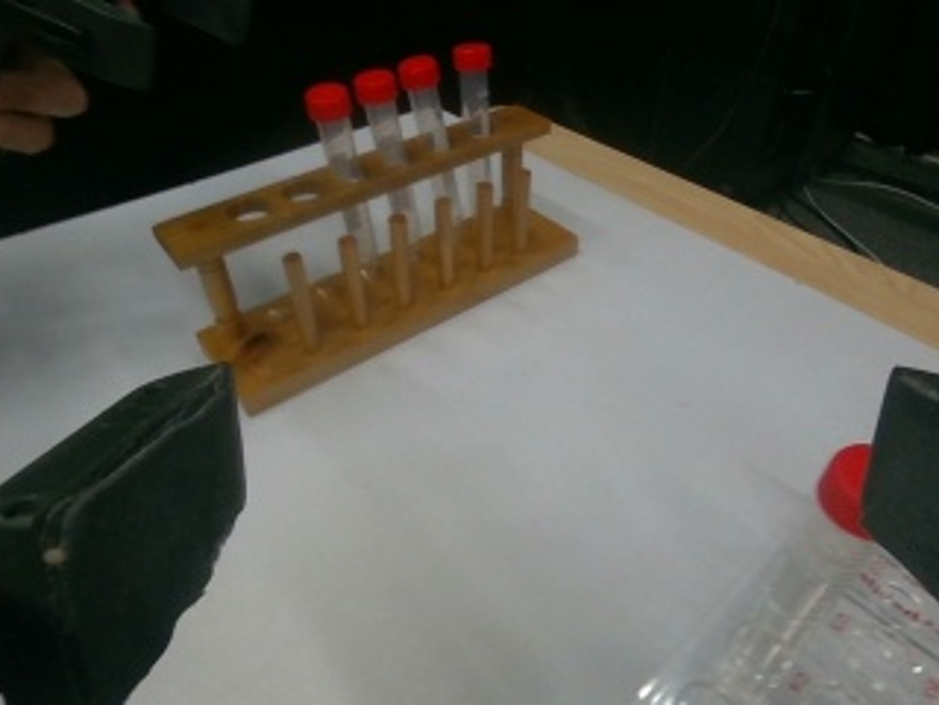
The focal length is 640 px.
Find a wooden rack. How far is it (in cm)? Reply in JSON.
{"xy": [291, 342], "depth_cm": 35.1}
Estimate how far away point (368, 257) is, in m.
0.391
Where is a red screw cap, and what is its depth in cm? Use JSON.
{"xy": [470, 54], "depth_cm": 36.0}
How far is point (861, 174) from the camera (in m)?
1.827
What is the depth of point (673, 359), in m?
0.361
